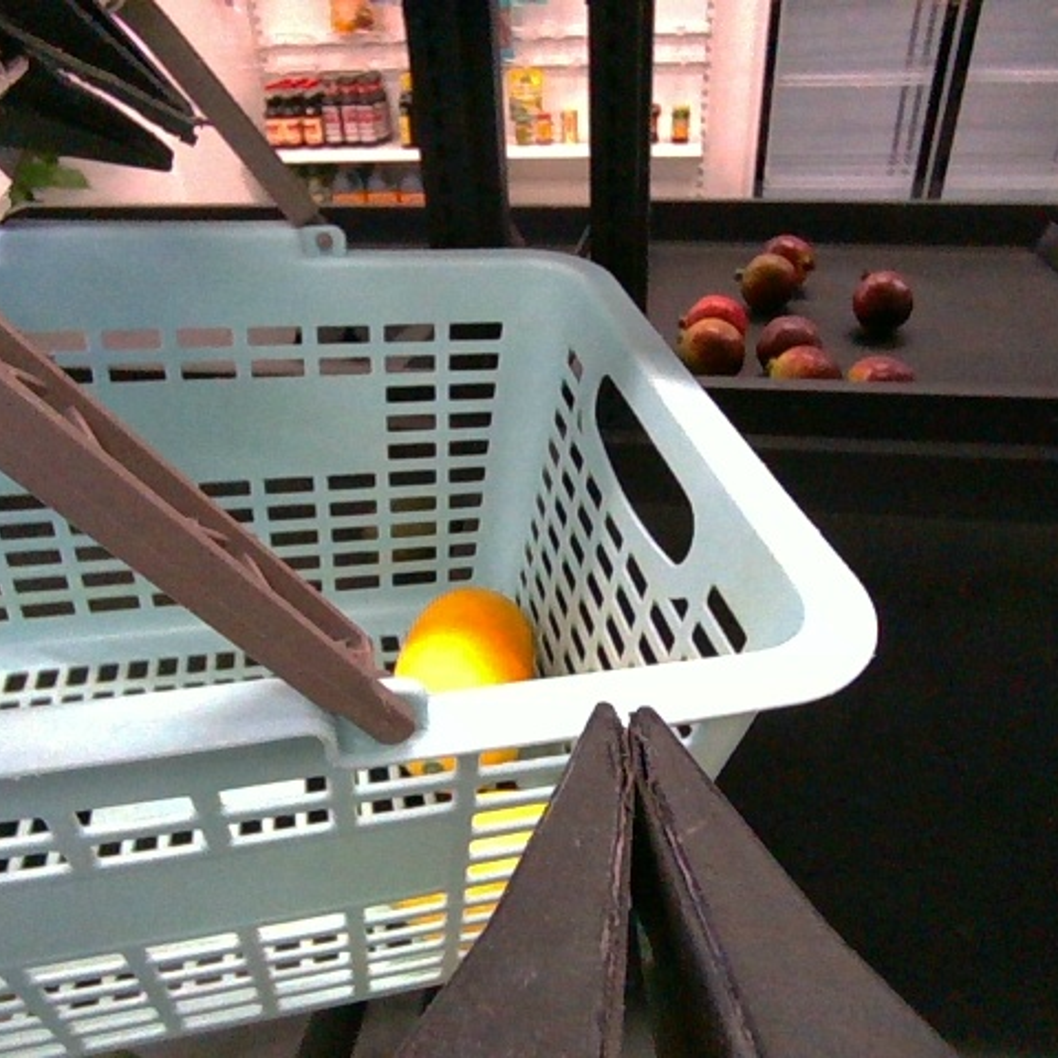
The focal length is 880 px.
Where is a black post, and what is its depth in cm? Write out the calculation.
Location: (455, 67)
Edge pixels: (416, 126), (502, 120)
Size in pixels = √((502 − 416)² + (126 − 120)²) = 86 px
Physical size ≈ 7.5 cm
Depth = focal length × physical size ÷ size in pixels = 880 × 7.5 ÷ 86 = 76.7 cm
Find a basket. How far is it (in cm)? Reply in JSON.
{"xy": [45, 871], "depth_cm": 19.6}
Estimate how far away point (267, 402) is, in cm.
40.4
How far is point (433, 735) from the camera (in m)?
0.175
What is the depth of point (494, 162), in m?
0.786
